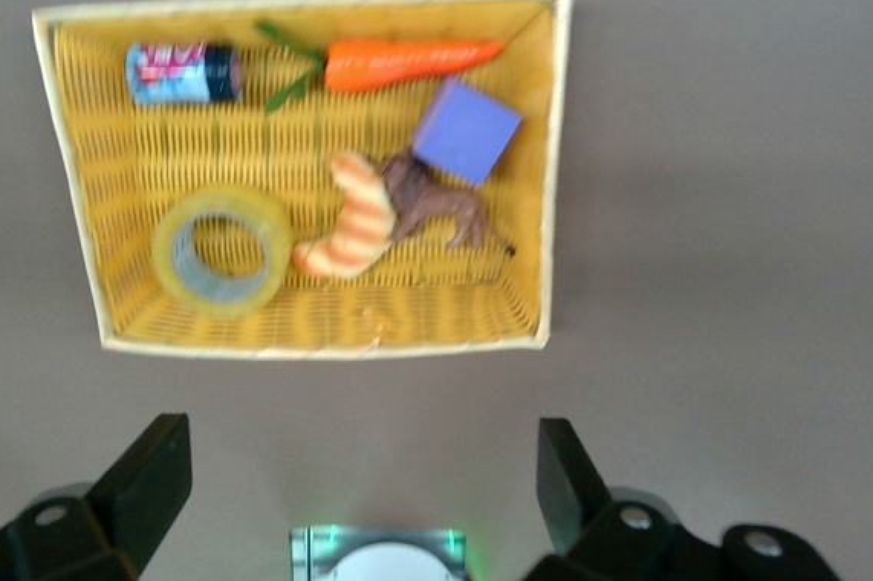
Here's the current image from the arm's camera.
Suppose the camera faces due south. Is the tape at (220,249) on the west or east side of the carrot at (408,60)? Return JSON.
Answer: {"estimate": "east"}
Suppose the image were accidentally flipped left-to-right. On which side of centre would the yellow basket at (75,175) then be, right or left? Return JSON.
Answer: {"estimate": "right"}
